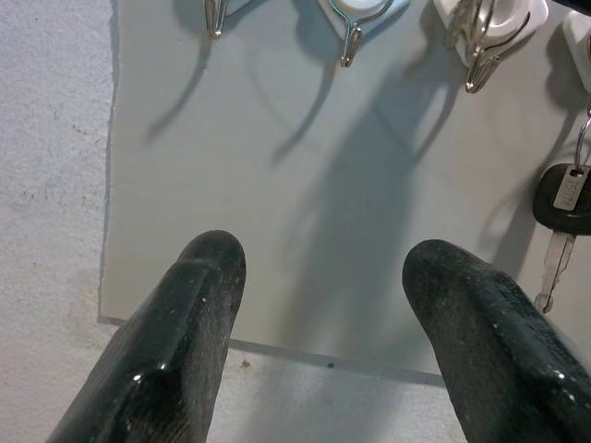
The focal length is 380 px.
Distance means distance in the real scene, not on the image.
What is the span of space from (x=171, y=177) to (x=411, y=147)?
0.422 feet

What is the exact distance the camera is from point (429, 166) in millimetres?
197

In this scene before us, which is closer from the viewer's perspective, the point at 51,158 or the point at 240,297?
the point at 240,297

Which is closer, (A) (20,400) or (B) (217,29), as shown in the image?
(B) (217,29)

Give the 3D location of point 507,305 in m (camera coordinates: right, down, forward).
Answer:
(0.037, 0.015, 0.067)

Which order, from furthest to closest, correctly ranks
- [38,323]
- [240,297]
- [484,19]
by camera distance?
[38,323]
[484,19]
[240,297]

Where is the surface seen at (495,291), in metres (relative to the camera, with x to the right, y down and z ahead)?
(0.037, 0.014, 0.070)

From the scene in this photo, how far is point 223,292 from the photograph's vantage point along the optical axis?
0.262ft

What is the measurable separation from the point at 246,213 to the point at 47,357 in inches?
6.40

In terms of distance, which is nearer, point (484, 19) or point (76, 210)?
point (484, 19)

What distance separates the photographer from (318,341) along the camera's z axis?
0.229 meters

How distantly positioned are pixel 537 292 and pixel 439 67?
5.44 inches

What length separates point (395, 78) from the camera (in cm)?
18.7

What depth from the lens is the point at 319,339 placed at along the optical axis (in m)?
0.229

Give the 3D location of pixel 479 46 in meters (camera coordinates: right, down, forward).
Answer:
(0.086, -0.083, 0.179)

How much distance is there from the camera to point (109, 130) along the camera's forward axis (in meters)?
0.199

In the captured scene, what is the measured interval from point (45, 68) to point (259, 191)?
0.127 m

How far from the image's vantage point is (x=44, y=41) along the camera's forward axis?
18.9 centimetres

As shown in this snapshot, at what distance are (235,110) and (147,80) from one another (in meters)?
0.048

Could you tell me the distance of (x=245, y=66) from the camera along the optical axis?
7.38 inches

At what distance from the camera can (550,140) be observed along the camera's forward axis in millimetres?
193

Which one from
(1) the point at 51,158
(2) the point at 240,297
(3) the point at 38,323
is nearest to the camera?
(2) the point at 240,297
